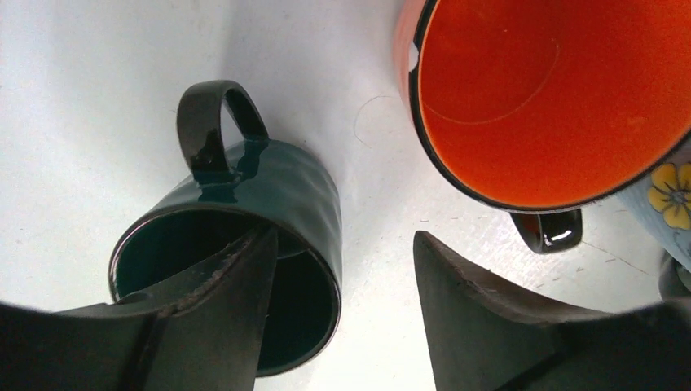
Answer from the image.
<question>Are the gripper fingertips closer than 0.08 m to the teal mug @ (277, 187)? Yes or no?</question>
<answer>Yes</answer>
<question>Are the gripper fingertips closer than 0.2 m to the orange mug @ (538, 98)? Yes or no?</question>
<answer>Yes</answer>
